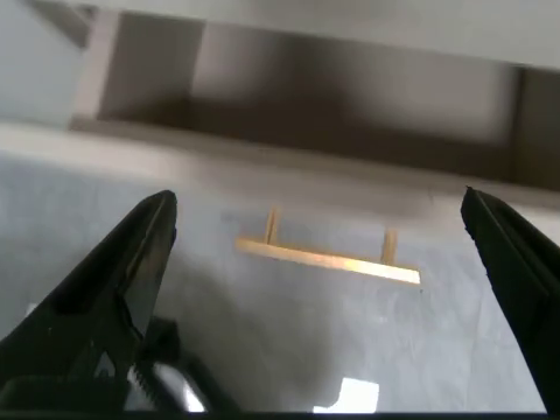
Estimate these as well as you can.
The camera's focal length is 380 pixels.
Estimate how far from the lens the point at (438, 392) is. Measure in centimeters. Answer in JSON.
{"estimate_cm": 66.1}

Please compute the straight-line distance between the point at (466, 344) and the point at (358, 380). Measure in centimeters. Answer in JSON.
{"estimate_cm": 20.0}

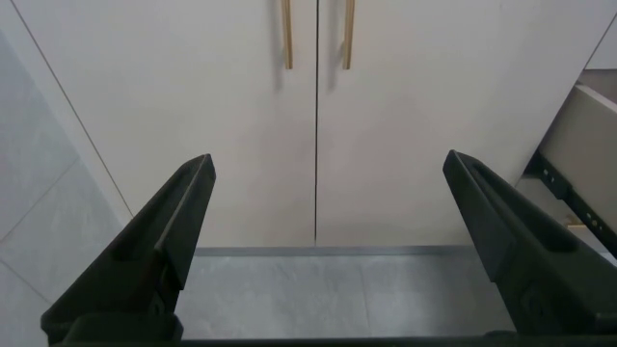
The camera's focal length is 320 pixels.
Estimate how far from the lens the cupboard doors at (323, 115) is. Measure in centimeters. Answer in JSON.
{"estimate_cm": 49.1}

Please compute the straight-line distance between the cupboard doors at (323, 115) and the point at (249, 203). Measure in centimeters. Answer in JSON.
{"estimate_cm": 24.0}

